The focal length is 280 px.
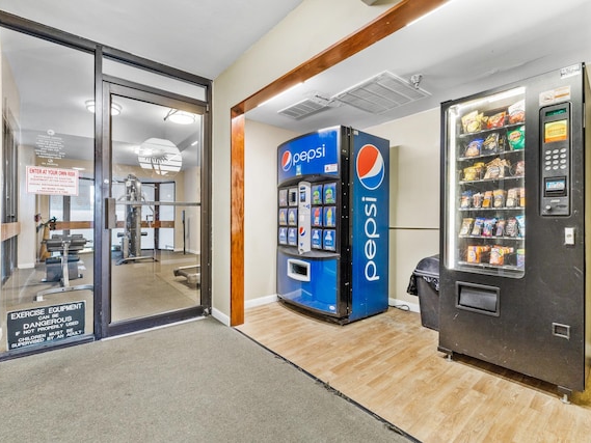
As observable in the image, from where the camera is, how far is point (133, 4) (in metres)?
2.14

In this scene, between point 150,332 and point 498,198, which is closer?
point 498,198

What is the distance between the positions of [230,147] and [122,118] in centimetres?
116

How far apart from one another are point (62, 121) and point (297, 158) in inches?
96.7

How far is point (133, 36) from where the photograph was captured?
99.3 inches

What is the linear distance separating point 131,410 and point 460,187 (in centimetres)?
304

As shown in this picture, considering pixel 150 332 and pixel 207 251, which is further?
pixel 207 251

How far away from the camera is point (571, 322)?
190 centimetres

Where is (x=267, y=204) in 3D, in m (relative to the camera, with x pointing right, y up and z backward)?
(-0.42, 0.24, -4.12)

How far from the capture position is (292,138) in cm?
420

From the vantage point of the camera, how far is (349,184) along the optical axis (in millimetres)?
3312

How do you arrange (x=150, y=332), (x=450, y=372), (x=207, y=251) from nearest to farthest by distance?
(x=450, y=372)
(x=150, y=332)
(x=207, y=251)

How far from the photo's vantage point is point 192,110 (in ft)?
10.7

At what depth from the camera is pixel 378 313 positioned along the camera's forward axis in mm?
3657

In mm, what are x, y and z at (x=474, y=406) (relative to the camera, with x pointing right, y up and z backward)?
(1145, -1190, -1874)

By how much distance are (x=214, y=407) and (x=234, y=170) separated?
218 cm

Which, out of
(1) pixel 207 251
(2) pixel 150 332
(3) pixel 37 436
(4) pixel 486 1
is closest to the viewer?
(3) pixel 37 436

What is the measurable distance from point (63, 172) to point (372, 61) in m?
2.98

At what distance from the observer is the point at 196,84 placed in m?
3.30

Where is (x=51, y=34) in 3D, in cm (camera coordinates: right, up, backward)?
(-212, 162, -240)

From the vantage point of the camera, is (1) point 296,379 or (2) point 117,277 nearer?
(1) point 296,379

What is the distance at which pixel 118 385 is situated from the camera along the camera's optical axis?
1.93 meters

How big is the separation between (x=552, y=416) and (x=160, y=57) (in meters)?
4.24
